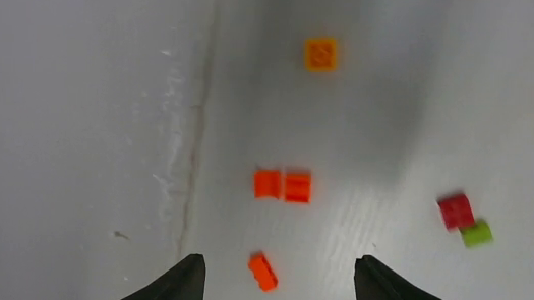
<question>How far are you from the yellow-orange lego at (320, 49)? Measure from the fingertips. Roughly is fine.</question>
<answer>Distance from the fingertips to the yellow-orange lego at (320, 49): 5 inches.</answer>
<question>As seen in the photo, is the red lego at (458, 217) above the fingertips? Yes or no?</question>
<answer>Yes.</answer>
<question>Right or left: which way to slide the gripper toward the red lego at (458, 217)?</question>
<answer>Relative to the gripper, the red lego at (458, 217) is on the right.</answer>
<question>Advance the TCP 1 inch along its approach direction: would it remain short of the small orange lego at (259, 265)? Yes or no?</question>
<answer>yes</answer>
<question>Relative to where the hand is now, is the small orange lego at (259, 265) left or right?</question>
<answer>Relative to the gripper, the small orange lego at (259, 265) is on the left.</answer>
